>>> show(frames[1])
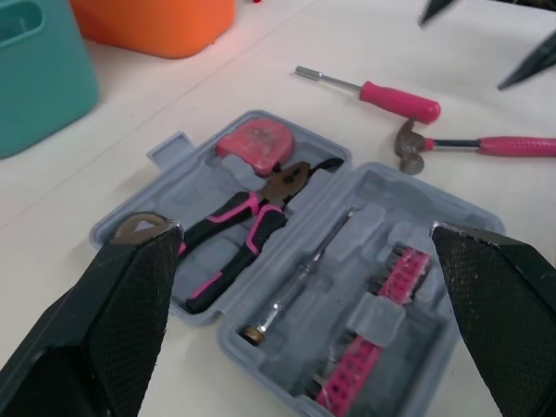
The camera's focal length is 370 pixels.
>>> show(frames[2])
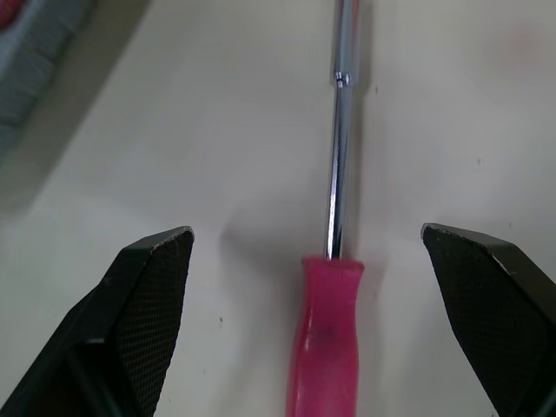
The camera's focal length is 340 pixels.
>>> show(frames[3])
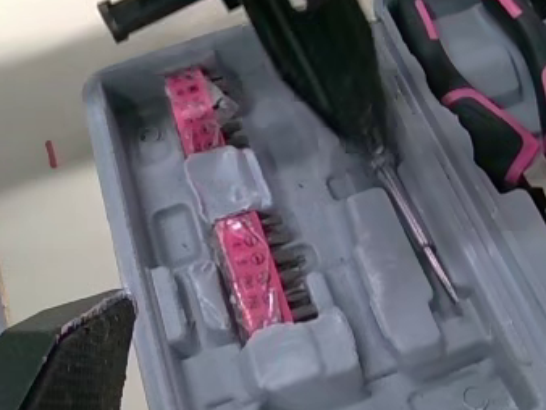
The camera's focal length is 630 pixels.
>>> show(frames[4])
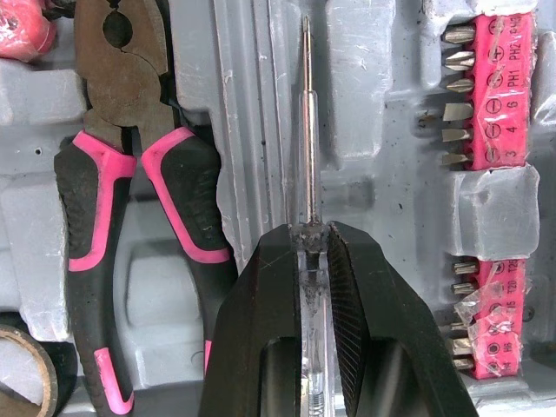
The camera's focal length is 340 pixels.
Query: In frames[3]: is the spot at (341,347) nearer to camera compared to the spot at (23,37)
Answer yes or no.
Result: Yes.
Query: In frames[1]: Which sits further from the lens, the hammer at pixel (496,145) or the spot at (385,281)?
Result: The farther one is the hammer at pixel (496,145).
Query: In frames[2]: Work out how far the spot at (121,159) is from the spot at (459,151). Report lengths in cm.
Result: Around 11.2 cm.
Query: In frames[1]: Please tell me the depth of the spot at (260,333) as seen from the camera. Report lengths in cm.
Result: Approximately 22.5 cm.
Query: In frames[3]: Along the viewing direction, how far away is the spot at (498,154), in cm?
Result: Roughly 23.2 cm.
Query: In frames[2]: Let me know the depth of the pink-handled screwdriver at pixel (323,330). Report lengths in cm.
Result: 9.9 cm or so.
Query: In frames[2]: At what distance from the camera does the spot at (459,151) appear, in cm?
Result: The camera is 10.8 cm from the spot at (459,151).
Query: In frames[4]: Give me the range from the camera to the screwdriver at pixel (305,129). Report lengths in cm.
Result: About 10.5 cm from the camera.
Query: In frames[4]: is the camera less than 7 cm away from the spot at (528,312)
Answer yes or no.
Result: No.
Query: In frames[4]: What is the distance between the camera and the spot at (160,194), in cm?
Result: Roughly 10.5 cm.
